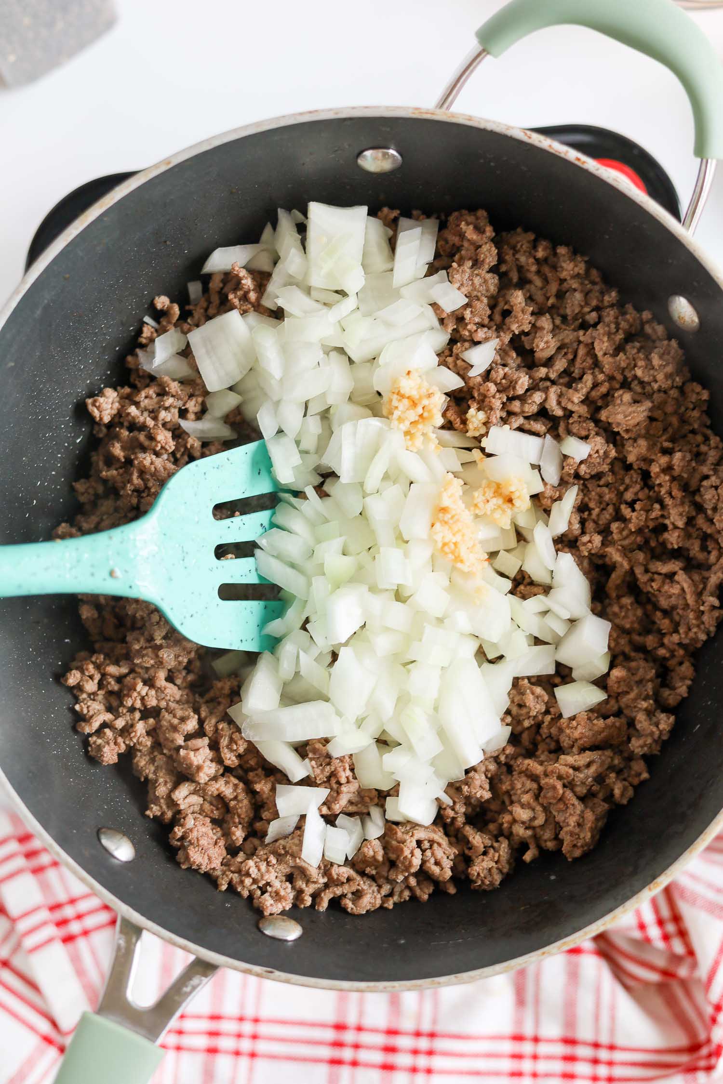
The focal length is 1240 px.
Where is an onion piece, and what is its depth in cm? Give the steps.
Pixel: (293, 723)
Edge pixels: (241, 730), (337, 718)
Size in pixels = √((337 - 241)² + (730 - 718)²) = 97 px
Actual size ≈ 3.5 cm
Depth = focal length × actual size / size in pixels = 1240 × 3.5 / 97 = 44.7 cm
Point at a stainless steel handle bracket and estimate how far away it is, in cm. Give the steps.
Pixel: (124, 983)
Edge pixels: (111, 965), (182, 1009)
Size in pixels = √((182 - 111)² + (1009 - 965)²) = 84 px
Actual size ≈ 2.7 cm
Depth = focal length × actual size / size in pixels = 1240 × 2.7 / 84 = 39.9 cm
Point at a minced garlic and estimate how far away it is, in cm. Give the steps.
Pixel: (456, 529)
Edge pixels: (445, 475), (467, 571)
Size in pixels = √((467 - 445)² + (571 - 475)²) = 98 px
Actual size ≈ 3.5 cm
Depth = focal length × actual size / size in pixels = 1240 × 3.5 / 98 = 44.3 cm
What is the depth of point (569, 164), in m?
0.43
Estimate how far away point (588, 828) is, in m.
0.45
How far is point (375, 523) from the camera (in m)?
0.46
